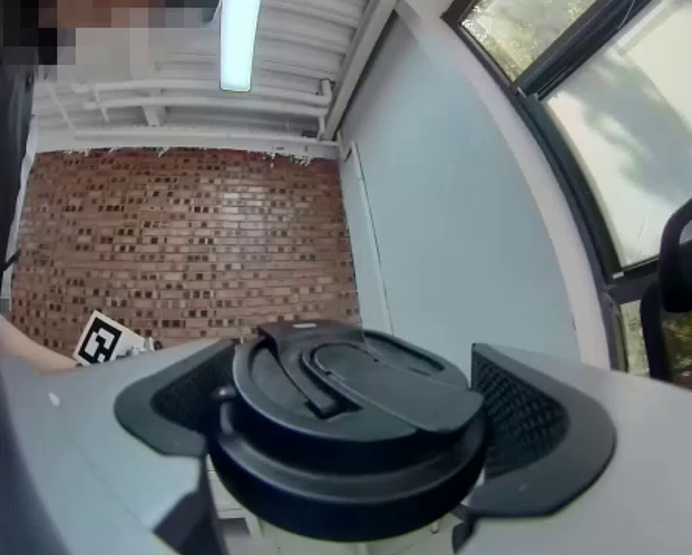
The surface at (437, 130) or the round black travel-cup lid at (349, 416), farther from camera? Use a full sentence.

Between the surface at (437, 130) and the round black travel-cup lid at (349, 416), the more distant from the lens is the surface at (437, 130).

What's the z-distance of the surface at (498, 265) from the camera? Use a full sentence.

The distance from the camera to the surface at (498, 265) is 695 millimetres.

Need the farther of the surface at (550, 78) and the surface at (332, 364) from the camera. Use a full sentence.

Checking the surface at (550, 78) against the surface at (332, 364), the farther from the camera turns out to be the surface at (550, 78).

